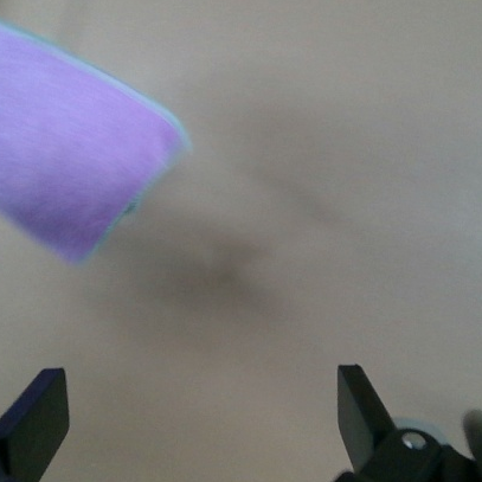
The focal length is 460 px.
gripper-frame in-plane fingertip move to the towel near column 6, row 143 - Left: 9.6 cm / up: 8.2 cm.
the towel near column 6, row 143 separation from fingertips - 14.1 cm.
